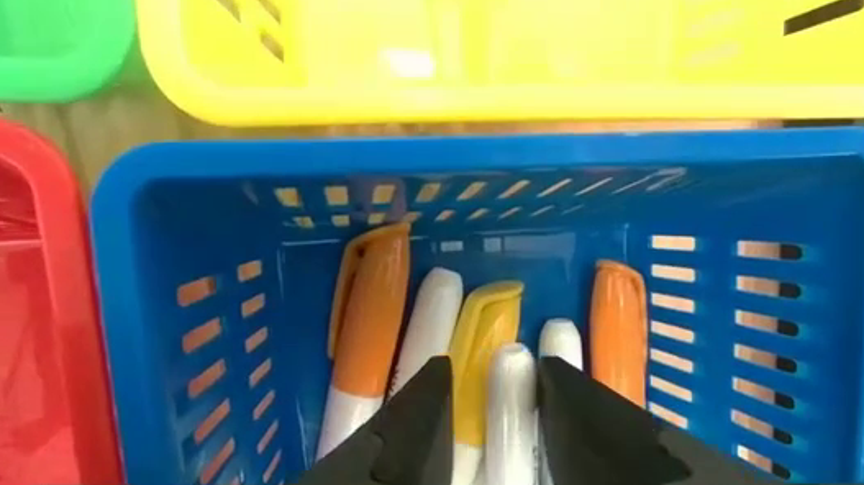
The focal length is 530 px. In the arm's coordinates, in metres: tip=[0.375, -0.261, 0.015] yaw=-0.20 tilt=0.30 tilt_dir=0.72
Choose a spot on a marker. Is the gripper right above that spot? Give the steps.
Marker: at (510, 461)
Going straight down, the gripper lands at: (495, 373)
Gap right in the image ≈ 0.003 m
Gap up in the image ≈ -0.018 m
Image right, in the arm's axes = (cos(yaw), sin(yaw)) = (cos(-0.20), sin(-0.20)) = (0.980, -0.199)
Image up, in the arm's axes = (-sin(yaw), cos(yaw)) = (0.199, 0.980)
Move = gap right × image right + gap up × image up = 0.003 × (0.980, -0.199) + (-0.018) × (0.199, 0.980) = (-0.001, -0.018) m
Goal = tip + move = (0.375, -0.261) + (-0.001, -0.018) = (0.374, -0.279) m
Distance to move = √((-0.001)² + (-0.018)²) = 0.018 m
Lined up (within 0.02 m)? 0.018 < 0.02, so yes
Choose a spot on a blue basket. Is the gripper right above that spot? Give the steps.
Blue basket: at (164, 199)
Going straight down, the gripper lands at: (495, 373)
Gap right in the image ≈ -0.052 m
Gap up in the image ≈ 0.033 m
Image right, in the arm's axes = (cos(yaw), sin(yaw)) = (cos(-0.20), sin(-0.20)) = (0.980, -0.199)
Image up, in the arm's axes = (-sin(yaw), cos(yaw)) = (0.199, 0.980)
Move = gap right × image right + gap up × image up = -0.052 × (0.980, -0.199) + 0.033 × (0.199, 0.980) = (-0.044, 0.043) m
Goal = tip + move = (0.375, -0.261) + (-0.044, 0.043) = (0.331, -0.218) m
Distance to move = √((-0.044)² + 0.043²) = 0.062 m
Lined up (within 0.02 m)? 0.062 ≥ 0.02, so no
